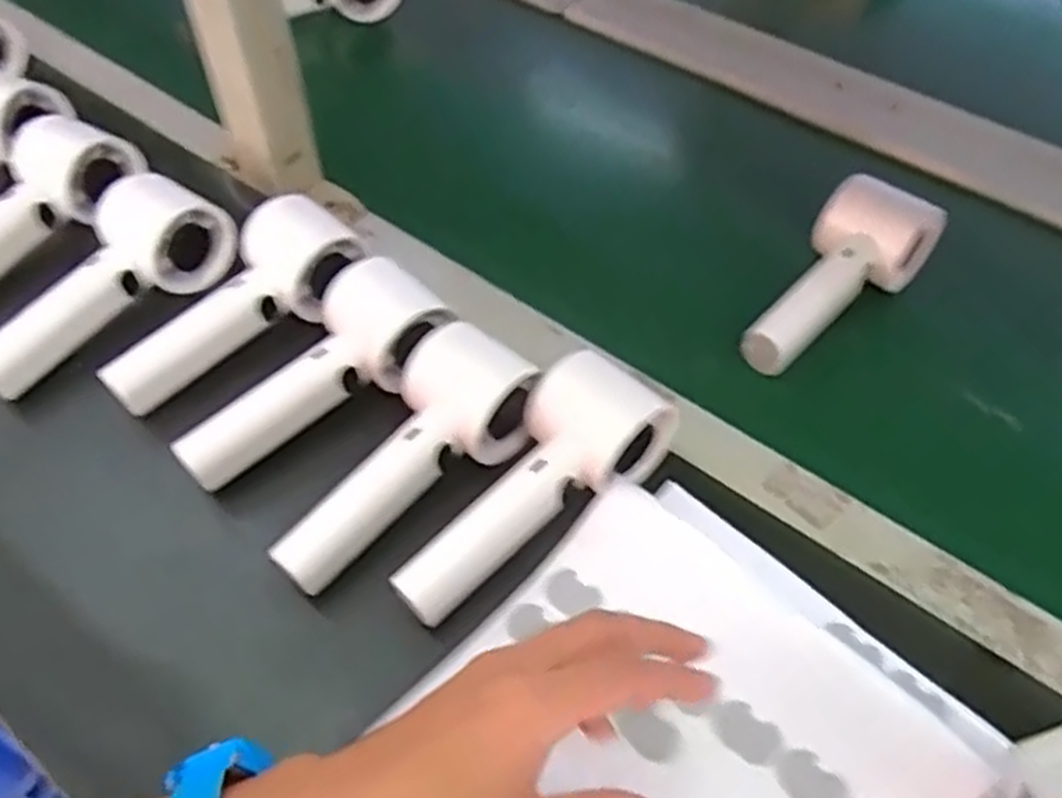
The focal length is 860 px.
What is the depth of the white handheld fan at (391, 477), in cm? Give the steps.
Edge pixels: (492, 338), (308, 595)
Real size ≈ 15.9 cm
Apparent size = √((492 − 308)² + (595 − 338)²) = 316 px
Distance from the camera = focal length × real size / apparent size = 860 × 15.9 / 316 = 43.3 cm
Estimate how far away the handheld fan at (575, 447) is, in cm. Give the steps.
Edge pixels: (622, 369), (429, 627)
Real size ≈ 15.9 cm
Apparent size = √((622 − 429)² + (627 − 369)²) = 322 px
Distance from the camera = focal length × real size / apparent size = 860 × 15.9 / 322 = 42.5 cm
